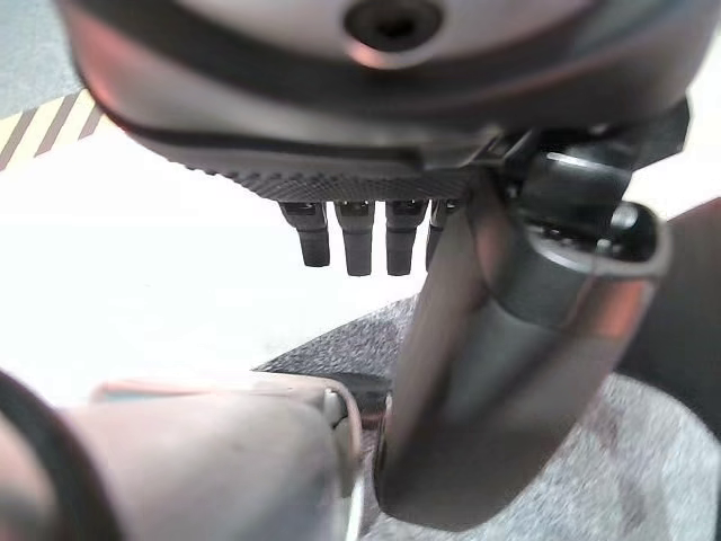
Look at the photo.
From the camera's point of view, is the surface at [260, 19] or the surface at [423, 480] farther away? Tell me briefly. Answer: the surface at [423, 480]
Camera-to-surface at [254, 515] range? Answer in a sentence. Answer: It's roughly 0.120 m from the lens.
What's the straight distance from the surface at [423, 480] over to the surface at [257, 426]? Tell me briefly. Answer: Just about 0.079 m.
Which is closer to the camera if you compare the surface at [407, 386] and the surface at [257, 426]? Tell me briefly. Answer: the surface at [407, 386]
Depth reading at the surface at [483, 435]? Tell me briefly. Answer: Depth: 0.079 m.
